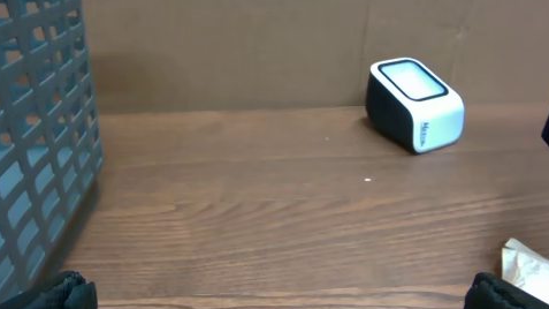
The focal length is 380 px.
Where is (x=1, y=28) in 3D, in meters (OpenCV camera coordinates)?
(-0.160, -0.074, 0.215)

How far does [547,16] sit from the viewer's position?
1.851 feet

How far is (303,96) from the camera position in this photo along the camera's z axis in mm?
619

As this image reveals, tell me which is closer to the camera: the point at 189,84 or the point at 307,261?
the point at 307,261

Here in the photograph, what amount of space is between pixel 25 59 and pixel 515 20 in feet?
2.074

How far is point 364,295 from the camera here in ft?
0.964

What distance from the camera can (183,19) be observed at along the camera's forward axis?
55.7cm

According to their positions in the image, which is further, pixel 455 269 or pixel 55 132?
pixel 455 269

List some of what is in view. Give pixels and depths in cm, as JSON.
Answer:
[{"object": "basket", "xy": [1, 126], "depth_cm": 21.5}, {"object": "scanner", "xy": [417, 103], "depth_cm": 46.7}]

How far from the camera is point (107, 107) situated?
2.049ft

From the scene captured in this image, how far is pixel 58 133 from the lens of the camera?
0.296m

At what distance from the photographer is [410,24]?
0.566 meters

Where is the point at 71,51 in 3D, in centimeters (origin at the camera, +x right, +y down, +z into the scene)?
(-17.2, -8.7, 31.4)

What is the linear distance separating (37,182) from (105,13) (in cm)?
37.8

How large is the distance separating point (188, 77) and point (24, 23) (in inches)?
14.31

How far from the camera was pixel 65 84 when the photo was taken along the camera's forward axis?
30.8cm

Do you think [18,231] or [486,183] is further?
[486,183]

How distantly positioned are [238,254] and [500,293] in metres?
0.274
